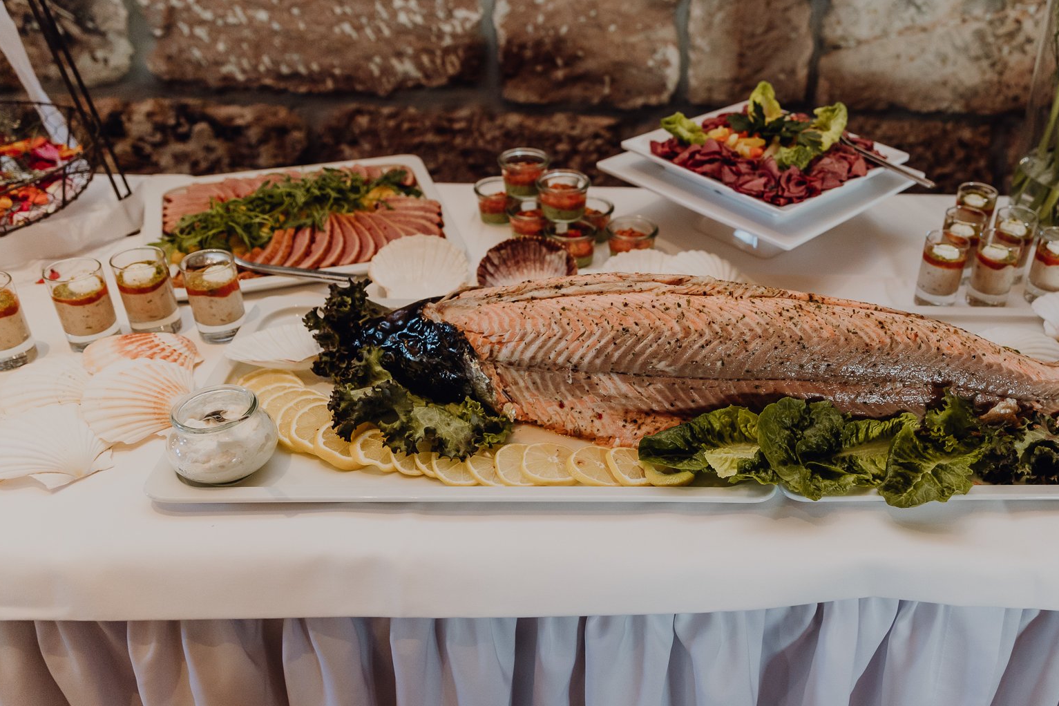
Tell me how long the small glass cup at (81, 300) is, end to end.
7.2 centimetres

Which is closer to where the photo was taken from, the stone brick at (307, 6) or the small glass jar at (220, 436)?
The small glass jar

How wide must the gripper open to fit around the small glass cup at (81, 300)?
4.6 centimetres

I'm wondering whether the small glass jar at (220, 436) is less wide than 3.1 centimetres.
No

